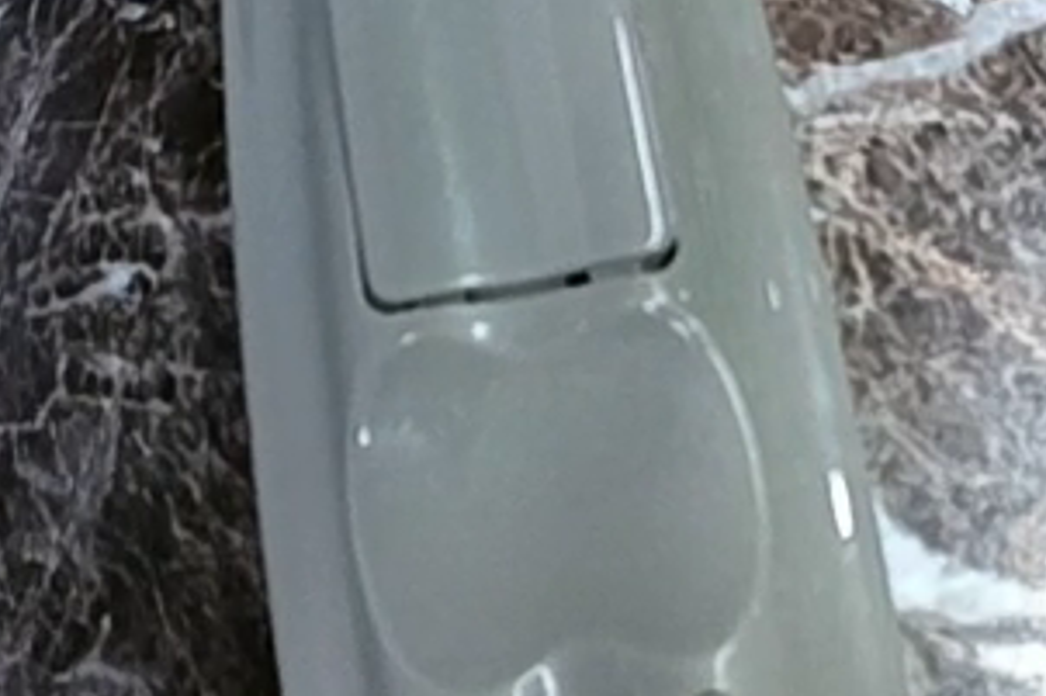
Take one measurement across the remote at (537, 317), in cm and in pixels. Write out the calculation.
Actual span ≈ 4.7 cm
Edge pixels: (248, 375), (822, 260)
Span in the image = √((822 − 248)² + (375 − 260)²) = 585 px
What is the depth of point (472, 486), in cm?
8.4
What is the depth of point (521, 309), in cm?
8.7
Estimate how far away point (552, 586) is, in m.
0.082
